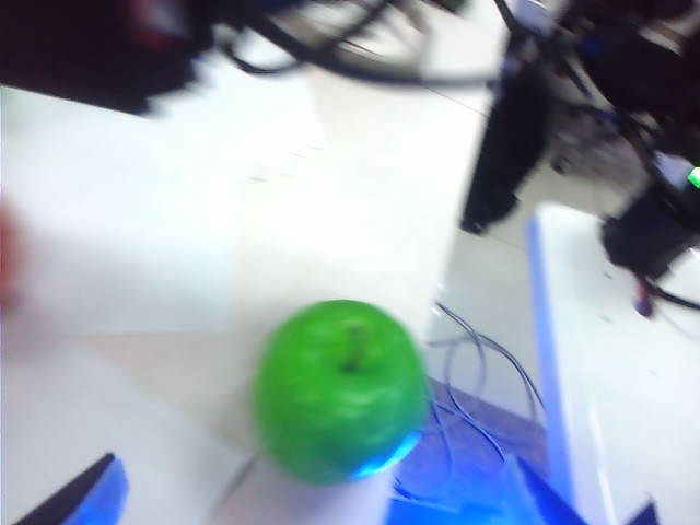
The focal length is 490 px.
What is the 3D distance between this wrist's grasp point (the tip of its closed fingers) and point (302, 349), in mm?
116

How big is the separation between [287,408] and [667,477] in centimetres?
25.8

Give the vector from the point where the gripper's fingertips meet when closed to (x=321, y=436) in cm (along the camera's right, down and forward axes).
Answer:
(-0.6, 3.0, 9.9)

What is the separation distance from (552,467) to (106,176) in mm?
331

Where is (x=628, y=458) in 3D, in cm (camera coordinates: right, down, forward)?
(16.7, 12.1, 31.0)

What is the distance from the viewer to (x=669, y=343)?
0.39m

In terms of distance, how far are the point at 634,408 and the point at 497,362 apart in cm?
100.7

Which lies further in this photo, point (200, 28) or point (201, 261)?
point (201, 261)

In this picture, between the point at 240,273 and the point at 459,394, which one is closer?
the point at 240,273

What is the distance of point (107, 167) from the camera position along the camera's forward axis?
1.048 ft

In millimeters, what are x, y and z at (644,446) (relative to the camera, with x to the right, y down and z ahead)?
(183, 118, 320)

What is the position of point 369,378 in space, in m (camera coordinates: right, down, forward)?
(0.004, 0.047, 0.204)

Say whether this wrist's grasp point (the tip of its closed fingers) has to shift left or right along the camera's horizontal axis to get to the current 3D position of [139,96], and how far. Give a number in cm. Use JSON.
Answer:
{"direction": "left", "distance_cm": 5.3}

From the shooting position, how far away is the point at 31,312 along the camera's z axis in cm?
24.8

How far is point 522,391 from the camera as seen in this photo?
1.28 meters

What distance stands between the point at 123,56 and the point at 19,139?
0.23 metres

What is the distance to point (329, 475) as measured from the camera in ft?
0.67

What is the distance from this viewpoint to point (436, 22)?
62.5cm

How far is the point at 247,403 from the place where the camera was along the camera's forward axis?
0.25 m

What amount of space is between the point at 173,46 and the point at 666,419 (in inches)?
14.60

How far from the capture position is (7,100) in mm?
328

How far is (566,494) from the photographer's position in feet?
0.95

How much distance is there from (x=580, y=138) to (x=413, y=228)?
2.05 metres

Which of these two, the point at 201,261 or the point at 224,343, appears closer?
the point at 224,343

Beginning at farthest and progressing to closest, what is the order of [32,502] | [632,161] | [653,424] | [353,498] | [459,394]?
[632,161]
[459,394]
[653,424]
[353,498]
[32,502]

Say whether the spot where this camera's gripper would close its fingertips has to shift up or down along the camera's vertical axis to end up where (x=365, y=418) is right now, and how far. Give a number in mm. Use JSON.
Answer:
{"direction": "down", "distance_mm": 23}

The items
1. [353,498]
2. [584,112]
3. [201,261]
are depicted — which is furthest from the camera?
[584,112]
